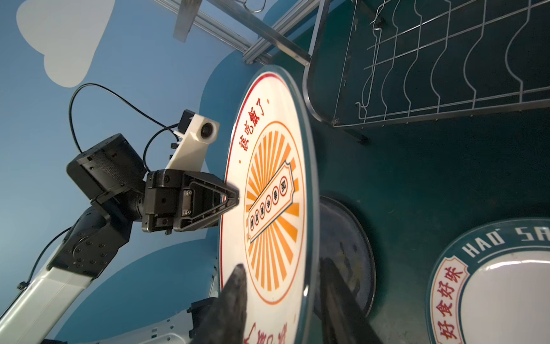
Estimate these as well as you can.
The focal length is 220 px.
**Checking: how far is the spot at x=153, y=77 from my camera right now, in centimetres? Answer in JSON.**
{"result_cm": 64.8}

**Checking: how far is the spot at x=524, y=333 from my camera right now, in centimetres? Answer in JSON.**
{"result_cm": 20.2}

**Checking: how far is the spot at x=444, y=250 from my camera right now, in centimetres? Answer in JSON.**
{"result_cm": 24.6}

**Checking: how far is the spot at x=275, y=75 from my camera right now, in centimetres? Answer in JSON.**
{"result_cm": 14.9}

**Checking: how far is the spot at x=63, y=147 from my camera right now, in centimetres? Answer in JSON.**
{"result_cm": 55.4}

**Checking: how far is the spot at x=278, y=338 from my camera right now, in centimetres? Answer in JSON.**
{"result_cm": 11.3}

